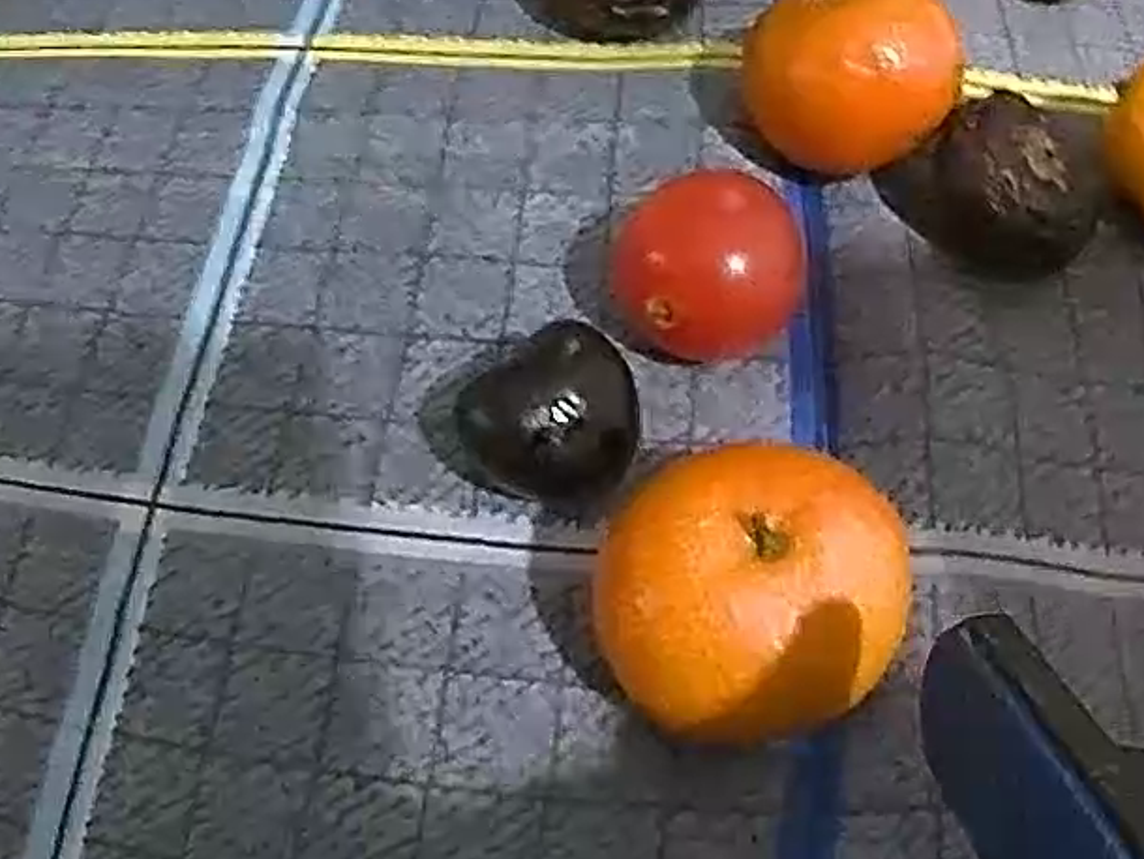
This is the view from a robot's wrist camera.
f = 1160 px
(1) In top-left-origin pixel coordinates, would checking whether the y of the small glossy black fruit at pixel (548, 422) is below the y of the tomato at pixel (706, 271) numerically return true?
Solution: no
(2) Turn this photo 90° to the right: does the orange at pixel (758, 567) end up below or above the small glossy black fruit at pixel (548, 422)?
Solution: below
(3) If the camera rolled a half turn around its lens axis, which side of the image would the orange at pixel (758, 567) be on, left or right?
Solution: left
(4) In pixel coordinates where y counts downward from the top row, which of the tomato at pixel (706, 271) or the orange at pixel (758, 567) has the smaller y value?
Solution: the tomato
